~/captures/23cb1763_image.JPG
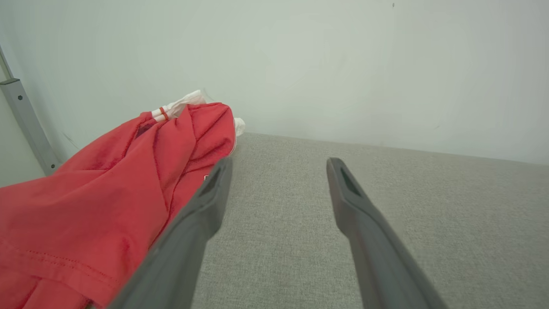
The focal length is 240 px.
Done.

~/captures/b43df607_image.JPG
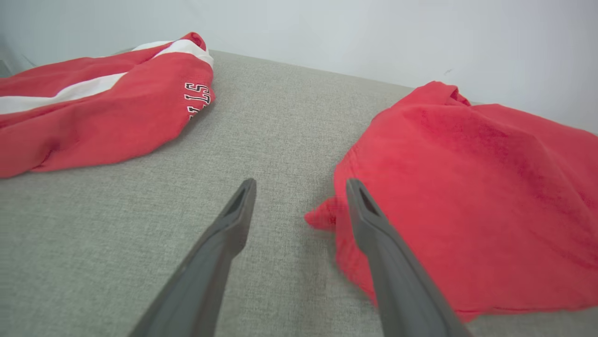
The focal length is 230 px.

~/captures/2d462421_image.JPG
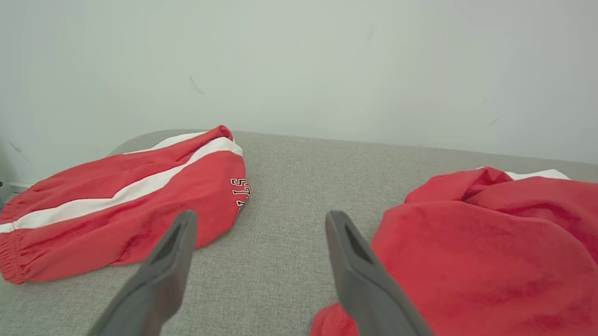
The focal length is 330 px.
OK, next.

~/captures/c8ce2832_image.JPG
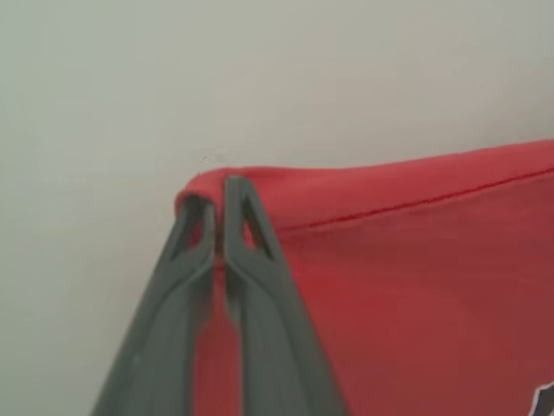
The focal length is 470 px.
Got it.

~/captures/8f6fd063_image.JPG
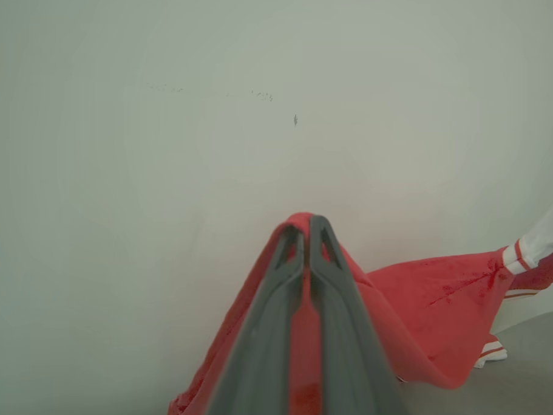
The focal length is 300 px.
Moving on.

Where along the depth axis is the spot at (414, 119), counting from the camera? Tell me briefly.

Somewhere near 11.2 inches.

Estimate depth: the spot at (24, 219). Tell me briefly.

Depth: 8.0 inches.

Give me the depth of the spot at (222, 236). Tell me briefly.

I'd say 10.1 inches.

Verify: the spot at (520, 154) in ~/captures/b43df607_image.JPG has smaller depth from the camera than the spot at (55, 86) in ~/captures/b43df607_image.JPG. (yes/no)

Yes

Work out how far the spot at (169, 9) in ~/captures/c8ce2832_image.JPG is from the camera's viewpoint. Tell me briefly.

Maybe 7.3 inches.

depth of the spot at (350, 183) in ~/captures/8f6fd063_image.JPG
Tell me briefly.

That's 11.2 inches.

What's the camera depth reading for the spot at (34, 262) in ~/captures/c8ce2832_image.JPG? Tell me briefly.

That's 8.3 inches.

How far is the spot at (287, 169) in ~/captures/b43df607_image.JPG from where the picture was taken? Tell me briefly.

About 7.0 inches.

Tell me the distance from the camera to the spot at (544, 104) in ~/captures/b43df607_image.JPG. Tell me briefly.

Looks like 21.1 inches.

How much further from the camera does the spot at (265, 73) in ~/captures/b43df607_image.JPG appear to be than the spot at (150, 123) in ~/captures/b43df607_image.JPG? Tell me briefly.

It's 5.3 inches farther away.

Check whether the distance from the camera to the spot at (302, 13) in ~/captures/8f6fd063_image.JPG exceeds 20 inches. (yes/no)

No

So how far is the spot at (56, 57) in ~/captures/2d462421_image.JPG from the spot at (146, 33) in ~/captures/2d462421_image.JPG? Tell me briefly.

About 7.6 inches, straight-line.

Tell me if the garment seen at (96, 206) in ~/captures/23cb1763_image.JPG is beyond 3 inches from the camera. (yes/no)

Yes

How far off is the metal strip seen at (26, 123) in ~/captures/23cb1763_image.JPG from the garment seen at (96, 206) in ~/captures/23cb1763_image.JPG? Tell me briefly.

Best guess: 26.8 inches.

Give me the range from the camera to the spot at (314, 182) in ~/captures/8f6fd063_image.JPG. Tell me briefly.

It's roughly 10.6 inches from the lens.

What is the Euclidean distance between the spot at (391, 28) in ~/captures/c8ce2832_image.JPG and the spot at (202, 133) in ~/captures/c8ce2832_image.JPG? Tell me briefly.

approx 4.5 inches

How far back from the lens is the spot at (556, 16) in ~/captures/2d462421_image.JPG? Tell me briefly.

Looks like 21.5 inches.

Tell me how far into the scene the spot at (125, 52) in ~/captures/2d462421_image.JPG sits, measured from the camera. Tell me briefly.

22.1 inches.

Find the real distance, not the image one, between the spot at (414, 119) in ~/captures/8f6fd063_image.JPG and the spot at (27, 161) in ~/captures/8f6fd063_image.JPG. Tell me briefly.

12.4 inches

